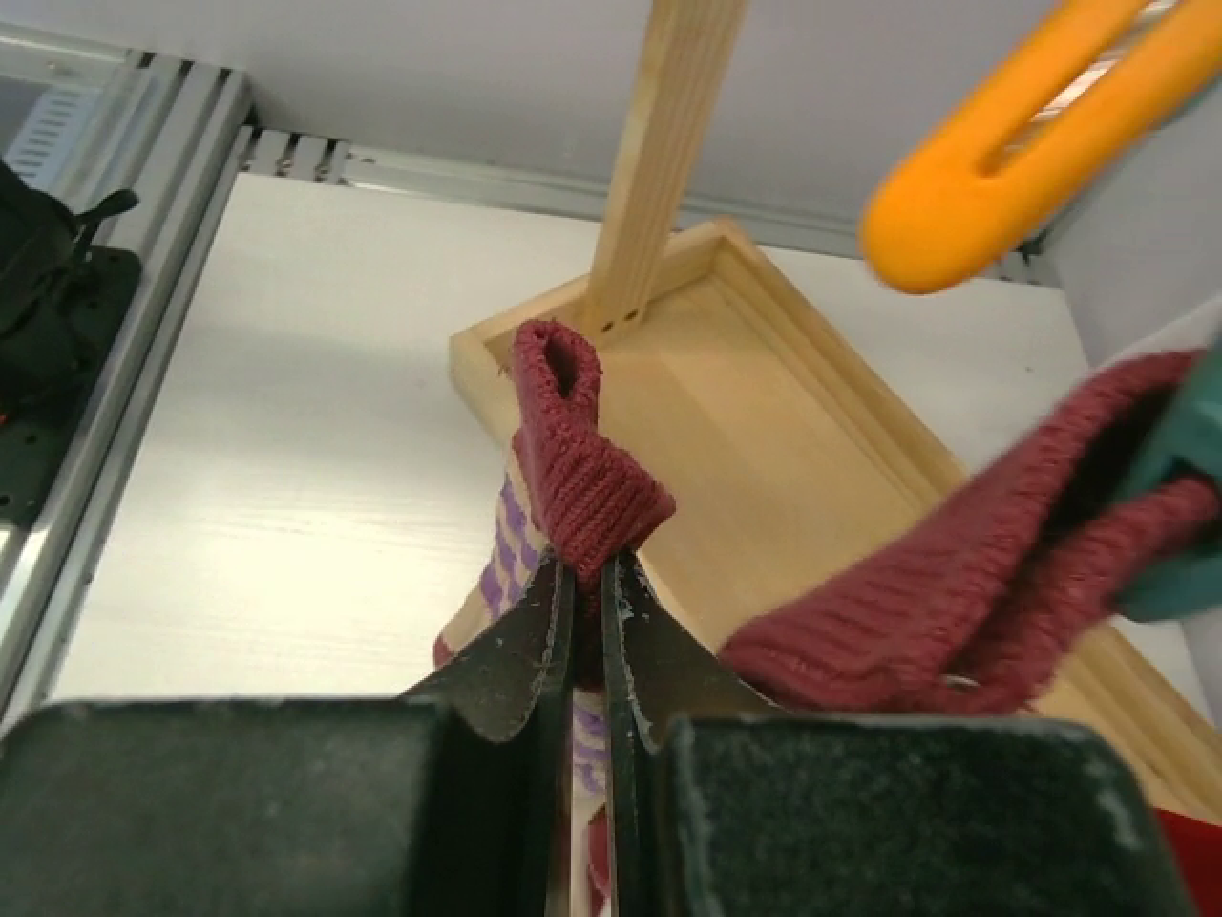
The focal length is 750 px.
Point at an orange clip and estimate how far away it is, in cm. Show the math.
Position in the image: (995, 172)
Edges: (995, 73), (1086, 182)
Span in pixels = sqrt((1086 - 995)^2 + (182 - 73)^2) = 142 px
Real span: about 1.4 cm
Distance from the camera = focal length * real span / span in pixels = 750 * 1.4 / 142 = 7.4 cm
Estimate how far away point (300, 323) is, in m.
0.512
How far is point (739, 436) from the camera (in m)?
0.524
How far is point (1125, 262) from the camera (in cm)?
62.2
